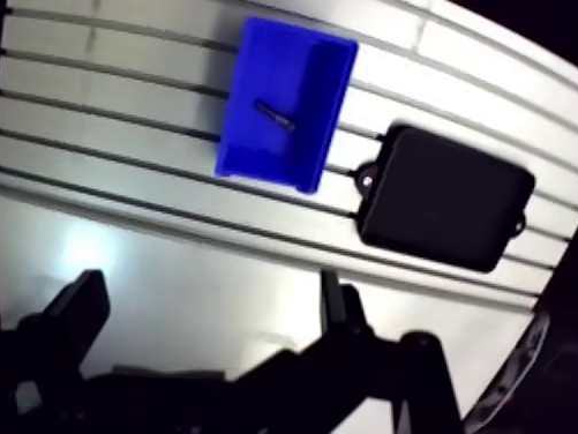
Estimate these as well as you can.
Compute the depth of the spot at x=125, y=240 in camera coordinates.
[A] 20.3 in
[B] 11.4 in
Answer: A
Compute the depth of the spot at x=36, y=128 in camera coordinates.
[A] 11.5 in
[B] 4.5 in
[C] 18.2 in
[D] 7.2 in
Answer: C
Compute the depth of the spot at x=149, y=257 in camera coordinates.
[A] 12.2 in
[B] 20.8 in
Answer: B
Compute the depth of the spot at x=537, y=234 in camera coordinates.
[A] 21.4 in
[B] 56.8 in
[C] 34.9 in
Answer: A
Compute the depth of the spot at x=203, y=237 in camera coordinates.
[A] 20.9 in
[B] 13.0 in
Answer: A
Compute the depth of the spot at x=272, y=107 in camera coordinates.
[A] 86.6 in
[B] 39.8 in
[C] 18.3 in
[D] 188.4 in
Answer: C
